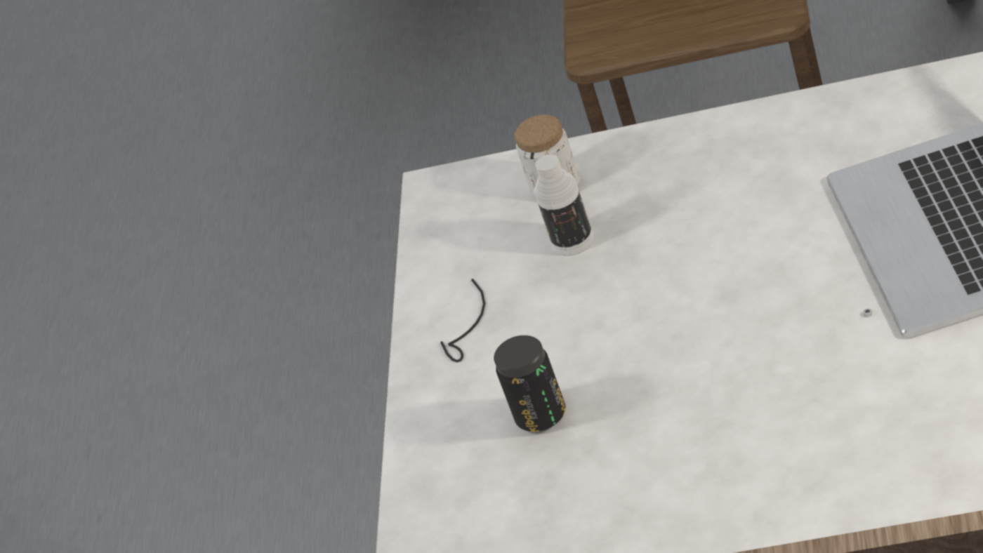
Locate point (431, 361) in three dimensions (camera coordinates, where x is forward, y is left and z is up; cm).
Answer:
(277.7, 7.4, -10.6)

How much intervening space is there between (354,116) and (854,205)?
2.243 meters

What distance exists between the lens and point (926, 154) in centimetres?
279.3

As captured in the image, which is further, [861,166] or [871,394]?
[861,166]

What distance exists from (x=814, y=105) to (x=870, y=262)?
0.341m

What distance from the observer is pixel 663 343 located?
2.688 meters

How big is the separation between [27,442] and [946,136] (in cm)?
218.6

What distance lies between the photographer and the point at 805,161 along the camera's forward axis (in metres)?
2.865

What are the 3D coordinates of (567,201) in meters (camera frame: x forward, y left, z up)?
(2.799, -0.095, 0.094)

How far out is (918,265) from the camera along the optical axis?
265.0cm

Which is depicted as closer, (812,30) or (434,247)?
(434,247)

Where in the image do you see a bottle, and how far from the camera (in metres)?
(562, 208), 2.802 metres

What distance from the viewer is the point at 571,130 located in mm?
4610

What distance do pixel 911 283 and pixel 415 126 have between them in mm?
2260

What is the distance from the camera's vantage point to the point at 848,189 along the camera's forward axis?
2785 mm

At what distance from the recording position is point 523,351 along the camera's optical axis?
2583 mm

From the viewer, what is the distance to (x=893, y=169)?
2.789 m

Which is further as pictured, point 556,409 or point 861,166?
point 861,166
